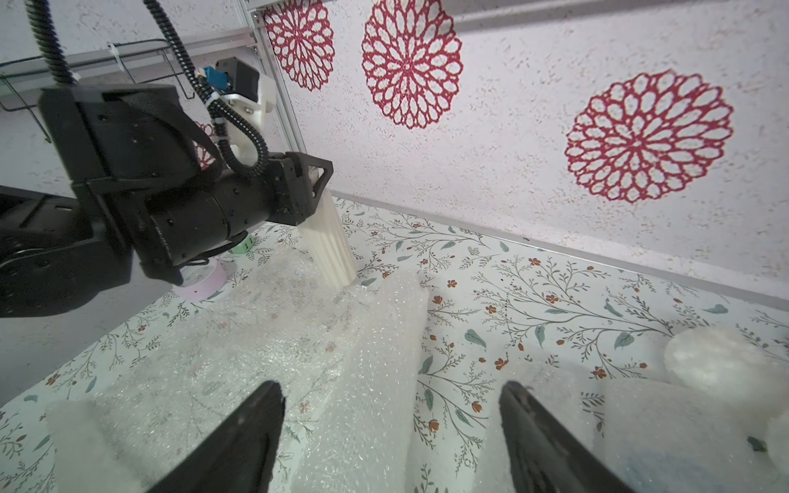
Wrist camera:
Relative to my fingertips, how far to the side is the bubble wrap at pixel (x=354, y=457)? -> left 1.3in
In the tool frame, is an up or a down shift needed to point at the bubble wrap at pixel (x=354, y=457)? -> down
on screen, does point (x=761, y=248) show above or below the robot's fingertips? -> above
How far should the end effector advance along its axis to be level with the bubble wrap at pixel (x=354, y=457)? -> 2.7in
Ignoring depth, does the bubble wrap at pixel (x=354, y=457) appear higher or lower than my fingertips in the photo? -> lower
